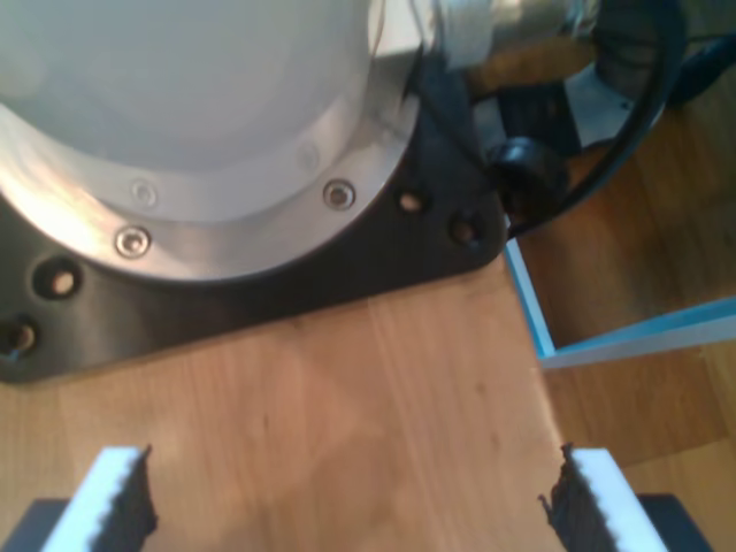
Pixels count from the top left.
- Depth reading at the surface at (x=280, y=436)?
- 19.0 centimetres
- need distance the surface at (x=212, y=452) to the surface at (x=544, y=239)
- 82.8 centimetres
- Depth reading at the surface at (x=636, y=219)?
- 97.7 centimetres
